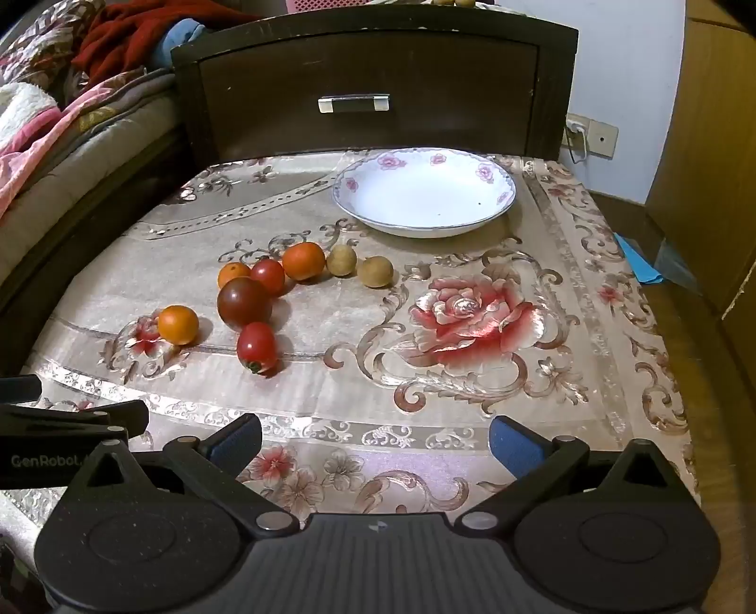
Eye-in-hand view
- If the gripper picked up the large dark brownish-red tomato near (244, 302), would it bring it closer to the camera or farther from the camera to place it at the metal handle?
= farther
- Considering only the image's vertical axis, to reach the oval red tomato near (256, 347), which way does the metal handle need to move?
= down
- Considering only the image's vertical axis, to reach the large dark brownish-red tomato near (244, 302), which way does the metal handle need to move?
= down
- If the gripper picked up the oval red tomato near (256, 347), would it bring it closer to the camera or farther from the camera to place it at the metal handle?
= farther
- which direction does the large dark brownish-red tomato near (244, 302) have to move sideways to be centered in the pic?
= right
